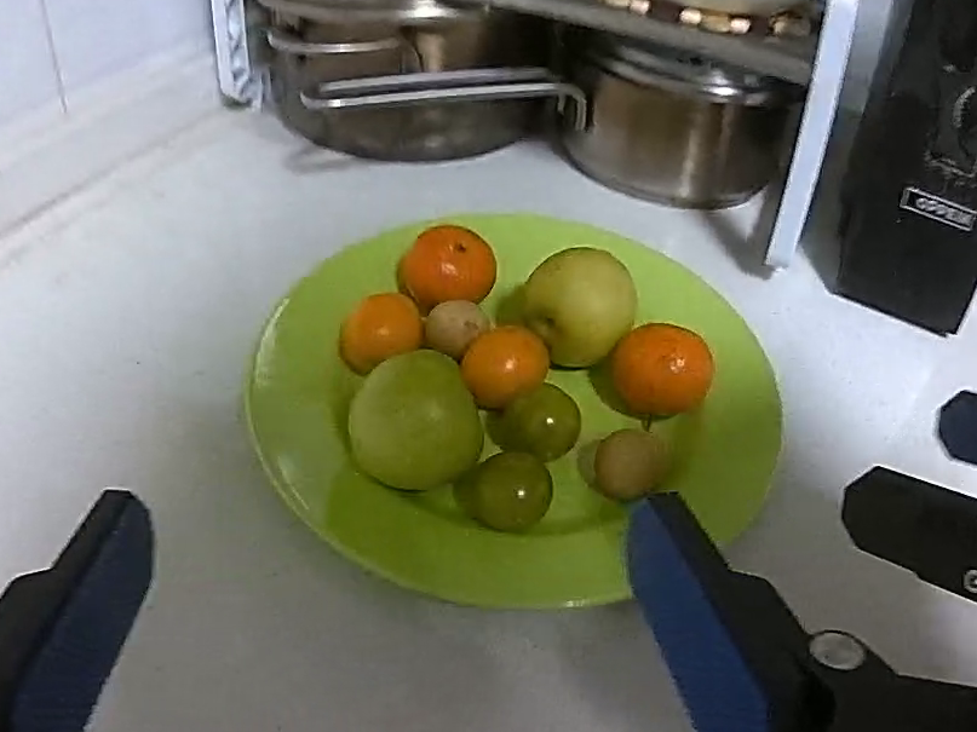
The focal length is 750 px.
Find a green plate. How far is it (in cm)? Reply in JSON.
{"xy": [414, 540], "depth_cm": 24.1}
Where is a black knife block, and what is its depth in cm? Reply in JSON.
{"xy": [926, 196], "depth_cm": 30.5}
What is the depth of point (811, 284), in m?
0.368
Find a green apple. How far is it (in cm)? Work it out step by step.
Pixel: (582, 299)
Edges: (548, 258), (613, 348)
Size in pixels = √((613 - 548)² + (348 - 258)²) = 111 px
Real size ≈ 4.5 cm
Distance = focal length × real size / size in pixels = 750 × 4.5 / 111 = 30.4 cm
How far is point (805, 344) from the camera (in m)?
0.332
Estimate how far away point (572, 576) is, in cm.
22.7
